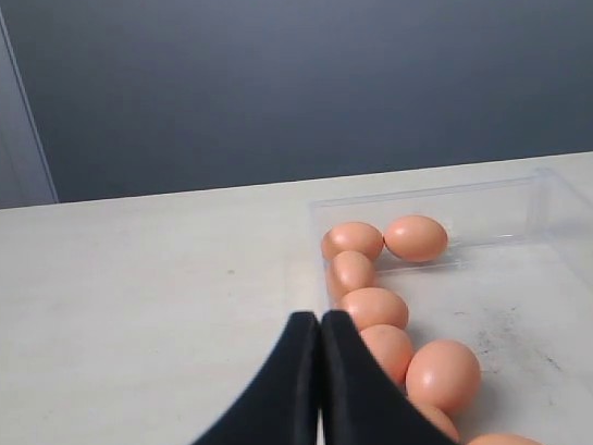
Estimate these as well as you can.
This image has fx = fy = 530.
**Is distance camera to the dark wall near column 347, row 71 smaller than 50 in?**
yes

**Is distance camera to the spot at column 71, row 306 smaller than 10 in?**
no

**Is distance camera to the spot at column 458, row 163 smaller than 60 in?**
yes

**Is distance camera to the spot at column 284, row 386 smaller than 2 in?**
no

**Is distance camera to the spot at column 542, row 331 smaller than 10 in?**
no

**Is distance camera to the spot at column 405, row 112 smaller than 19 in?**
no

